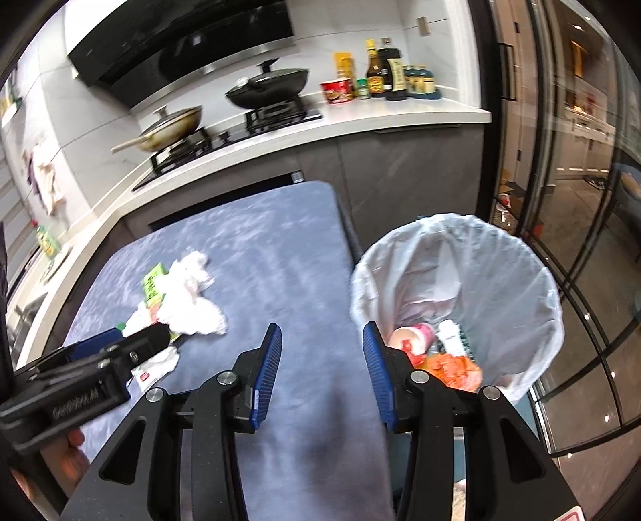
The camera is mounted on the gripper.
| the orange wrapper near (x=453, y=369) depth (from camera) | 0.286 metres |
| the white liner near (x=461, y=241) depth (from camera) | 0.305 metres |
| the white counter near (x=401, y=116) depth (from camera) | 0.573 metres |
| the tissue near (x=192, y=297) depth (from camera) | 0.265 metres |
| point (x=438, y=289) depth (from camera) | 0.380 metres |
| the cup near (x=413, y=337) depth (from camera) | 0.398 metres |
